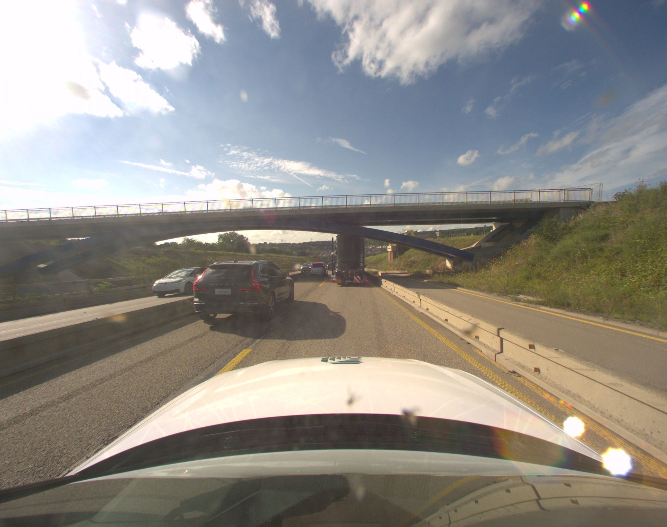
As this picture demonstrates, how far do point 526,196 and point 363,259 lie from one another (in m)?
19.5

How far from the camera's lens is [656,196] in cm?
1158

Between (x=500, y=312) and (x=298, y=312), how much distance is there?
5.93m

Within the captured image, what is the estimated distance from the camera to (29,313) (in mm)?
9448

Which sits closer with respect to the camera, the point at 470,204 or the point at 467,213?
the point at 470,204

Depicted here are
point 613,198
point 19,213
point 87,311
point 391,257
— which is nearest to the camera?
point 87,311

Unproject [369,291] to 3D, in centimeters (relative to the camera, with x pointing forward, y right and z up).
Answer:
(1315, 166, -152)

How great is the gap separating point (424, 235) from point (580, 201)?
34.0 metres

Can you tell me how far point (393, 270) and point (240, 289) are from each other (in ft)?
113

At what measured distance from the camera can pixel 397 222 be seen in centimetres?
3347

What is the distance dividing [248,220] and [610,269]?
28836 millimetres

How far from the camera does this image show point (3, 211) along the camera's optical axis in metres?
27.3

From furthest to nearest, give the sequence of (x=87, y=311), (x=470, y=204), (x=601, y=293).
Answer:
(x=470, y=204), (x=87, y=311), (x=601, y=293)

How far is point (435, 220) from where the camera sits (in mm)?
30209

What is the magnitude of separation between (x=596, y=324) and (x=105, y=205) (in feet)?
125

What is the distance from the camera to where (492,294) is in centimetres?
1071

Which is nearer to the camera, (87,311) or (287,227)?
(87,311)

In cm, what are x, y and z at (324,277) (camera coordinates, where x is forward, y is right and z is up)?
(2592, -141, -157)

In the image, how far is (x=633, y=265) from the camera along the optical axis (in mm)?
8725

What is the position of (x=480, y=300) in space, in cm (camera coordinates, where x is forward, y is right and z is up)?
(953, 544, -144)

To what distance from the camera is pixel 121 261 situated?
5243 centimetres

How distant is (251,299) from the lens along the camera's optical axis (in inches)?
221
